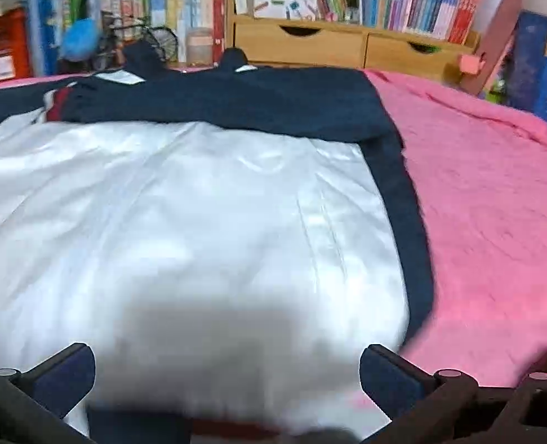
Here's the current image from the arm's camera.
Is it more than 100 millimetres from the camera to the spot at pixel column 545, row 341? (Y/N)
Y
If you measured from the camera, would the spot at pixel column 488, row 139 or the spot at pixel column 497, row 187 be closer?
the spot at pixel column 497, row 187
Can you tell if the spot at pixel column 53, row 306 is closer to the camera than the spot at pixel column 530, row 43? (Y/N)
Y
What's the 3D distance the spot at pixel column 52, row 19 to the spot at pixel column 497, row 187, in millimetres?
720 millimetres
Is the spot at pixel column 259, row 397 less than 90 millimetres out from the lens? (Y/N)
N
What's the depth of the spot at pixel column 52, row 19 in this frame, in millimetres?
596 millimetres
